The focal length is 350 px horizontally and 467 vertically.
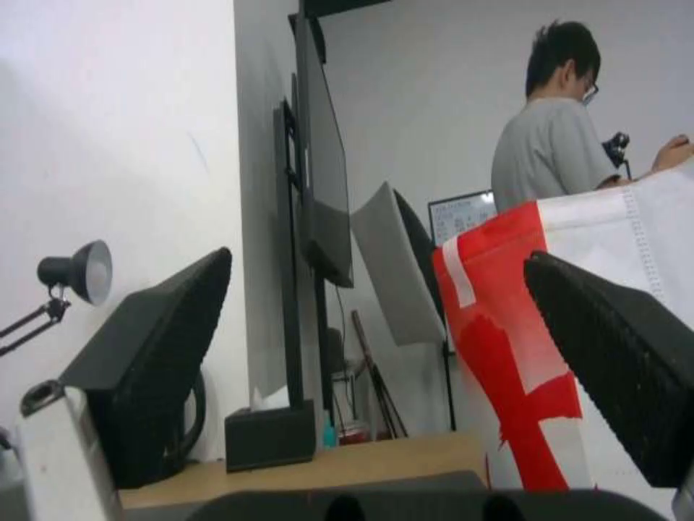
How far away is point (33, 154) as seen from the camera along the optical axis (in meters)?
1.10

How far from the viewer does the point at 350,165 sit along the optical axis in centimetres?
316.8

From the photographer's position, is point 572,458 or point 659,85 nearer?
point 572,458

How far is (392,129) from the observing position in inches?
123.23

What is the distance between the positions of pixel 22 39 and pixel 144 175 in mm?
594

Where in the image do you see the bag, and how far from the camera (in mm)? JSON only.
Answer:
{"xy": [520, 361], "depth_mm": 329}

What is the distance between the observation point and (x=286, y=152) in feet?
3.74

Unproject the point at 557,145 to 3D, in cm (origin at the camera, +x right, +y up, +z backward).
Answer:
(58.4, 24.5, -99.8)

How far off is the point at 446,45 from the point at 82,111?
2863 millimetres

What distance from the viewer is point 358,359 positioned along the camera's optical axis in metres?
2.74

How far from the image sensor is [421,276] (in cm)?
178.2

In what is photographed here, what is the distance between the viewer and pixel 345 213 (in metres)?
1.59

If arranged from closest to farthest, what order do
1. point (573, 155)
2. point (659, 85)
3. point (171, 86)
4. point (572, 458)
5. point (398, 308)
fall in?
point (572, 458), point (573, 155), point (171, 86), point (398, 308), point (659, 85)

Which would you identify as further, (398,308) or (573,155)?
(398,308)

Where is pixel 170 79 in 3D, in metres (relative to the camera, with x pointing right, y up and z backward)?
(-0.563, 0.420, -1.078)

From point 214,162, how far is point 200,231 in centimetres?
16.0

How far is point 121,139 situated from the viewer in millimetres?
1073

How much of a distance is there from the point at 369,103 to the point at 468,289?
303.7cm
